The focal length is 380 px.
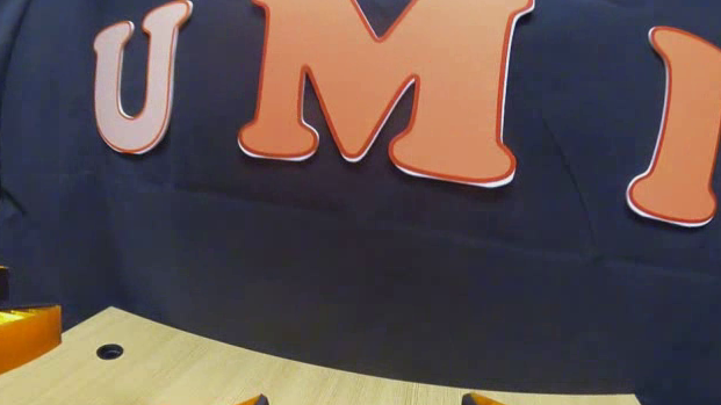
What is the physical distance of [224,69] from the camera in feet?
1.463

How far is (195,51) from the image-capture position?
17.68 inches

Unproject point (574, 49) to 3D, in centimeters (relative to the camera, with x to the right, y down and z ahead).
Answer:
(23.6, -20.5, 33.7)

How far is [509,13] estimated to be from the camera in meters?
0.345

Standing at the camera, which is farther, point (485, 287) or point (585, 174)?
point (485, 287)

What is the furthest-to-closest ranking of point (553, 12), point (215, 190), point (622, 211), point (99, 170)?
point (99, 170), point (215, 190), point (622, 211), point (553, 12)

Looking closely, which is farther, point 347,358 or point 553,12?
point 347,358

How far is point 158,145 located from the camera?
0.508 metres

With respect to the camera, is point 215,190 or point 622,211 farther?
point 215,190

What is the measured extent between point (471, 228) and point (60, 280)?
754mm

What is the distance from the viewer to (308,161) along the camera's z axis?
45.3 cm

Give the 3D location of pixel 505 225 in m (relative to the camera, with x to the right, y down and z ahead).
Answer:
(0.170, 0.027, 0.414)

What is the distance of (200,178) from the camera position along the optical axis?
1.650 ft

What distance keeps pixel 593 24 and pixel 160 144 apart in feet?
2.001

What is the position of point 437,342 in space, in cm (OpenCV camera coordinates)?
(11.0, 22.3, 48.6)

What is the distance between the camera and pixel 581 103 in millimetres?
351

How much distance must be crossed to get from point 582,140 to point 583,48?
0.125m

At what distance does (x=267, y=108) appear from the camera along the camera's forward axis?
1.458ft

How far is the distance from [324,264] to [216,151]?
23.0cm

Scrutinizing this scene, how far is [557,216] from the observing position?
0.393 meters

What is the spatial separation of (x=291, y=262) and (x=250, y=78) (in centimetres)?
28.8

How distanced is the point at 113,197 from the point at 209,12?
39.8cm

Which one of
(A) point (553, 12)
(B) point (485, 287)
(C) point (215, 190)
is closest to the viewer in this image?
(A) point (553, 12)
